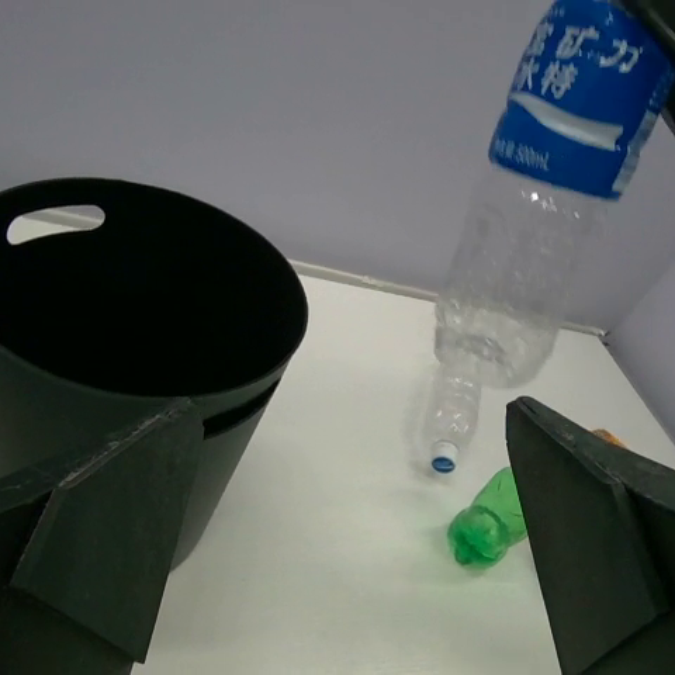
Operator: Which way should the camera pan to bring the green bottle located at [481, 533] to the middle of the frame: left or right?
Robot: Right.
Operator: Turn this picture through a full turn: is the blue-capped bottle located at [591, 83] then on the left or right of it?
Robot: Right.
Operator: A gripper starting at the camera moves straight at a fixed speed. Which of the blue-capped bottle located at [591, 83] or the green bottle located at [481, 533] takes more time to reach?
Robot: The green bottle.
